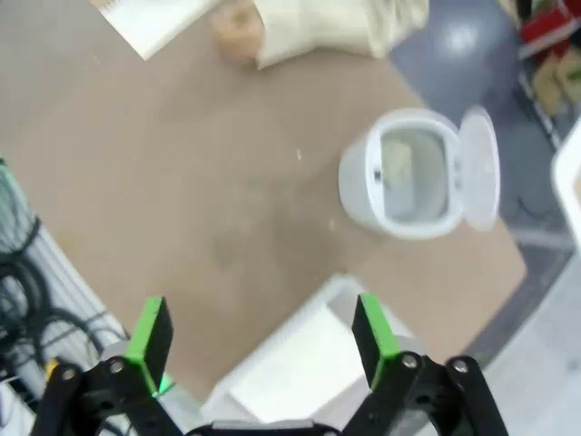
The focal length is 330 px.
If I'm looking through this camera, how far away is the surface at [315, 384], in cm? Roughly 49.5 centimetres
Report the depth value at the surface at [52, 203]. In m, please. Roughly 0.441 metres
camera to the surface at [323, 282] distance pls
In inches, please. Roughly 19.2 inches
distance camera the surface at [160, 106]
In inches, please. Roughly 17.6 inches
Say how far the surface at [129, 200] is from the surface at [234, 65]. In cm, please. Roughly 25.6 centimetres
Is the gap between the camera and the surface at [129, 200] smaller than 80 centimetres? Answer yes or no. Yes
